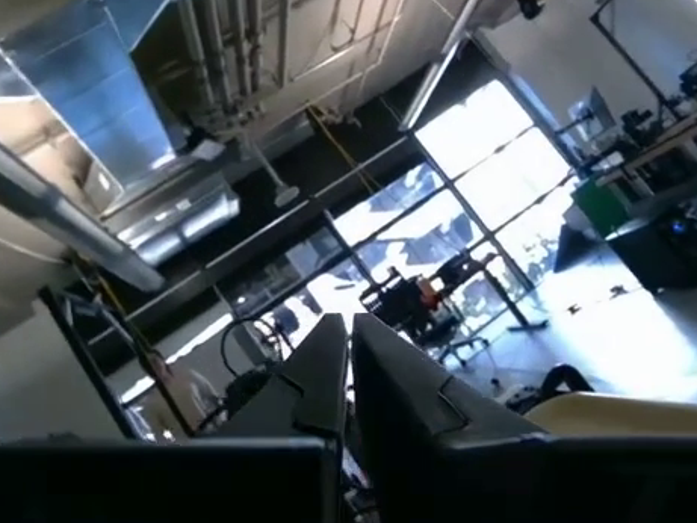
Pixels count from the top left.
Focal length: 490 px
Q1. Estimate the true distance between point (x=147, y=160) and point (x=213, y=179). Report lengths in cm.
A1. 114.8 centimeters.

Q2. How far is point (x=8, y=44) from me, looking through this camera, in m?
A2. 2.039 meters.

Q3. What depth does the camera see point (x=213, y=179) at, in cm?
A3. 450.1 centimeters.

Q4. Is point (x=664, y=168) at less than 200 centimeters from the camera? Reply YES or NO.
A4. NO.

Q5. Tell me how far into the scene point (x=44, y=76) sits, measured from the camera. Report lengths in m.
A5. 2.278 meters.

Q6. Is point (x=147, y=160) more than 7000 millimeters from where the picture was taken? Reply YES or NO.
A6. NO.

